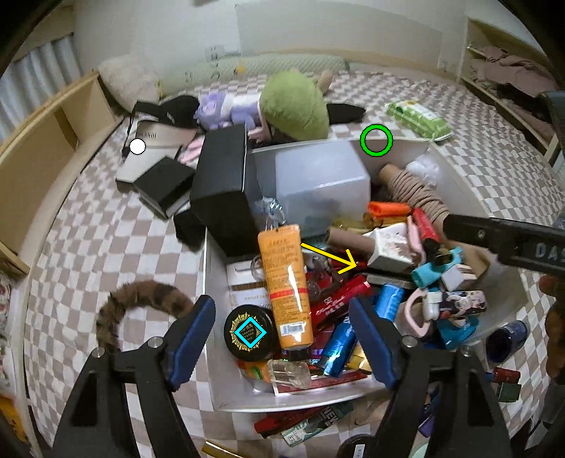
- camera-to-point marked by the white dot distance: 0.385 m.
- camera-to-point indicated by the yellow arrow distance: 0.182 m.
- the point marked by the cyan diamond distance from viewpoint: 0.158 m.
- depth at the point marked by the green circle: 0.244 m.
